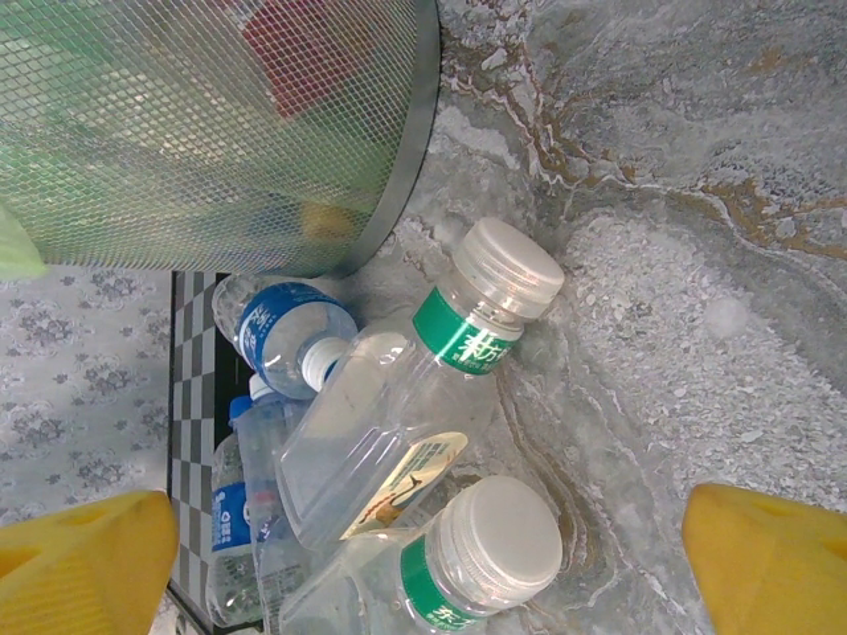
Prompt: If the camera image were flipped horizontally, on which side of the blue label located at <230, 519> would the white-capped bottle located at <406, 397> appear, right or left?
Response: Left.

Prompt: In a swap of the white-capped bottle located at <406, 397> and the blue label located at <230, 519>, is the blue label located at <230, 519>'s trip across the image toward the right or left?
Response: Right.

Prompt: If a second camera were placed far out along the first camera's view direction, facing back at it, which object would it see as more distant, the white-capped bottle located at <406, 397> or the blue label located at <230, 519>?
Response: The white-capped bottle.

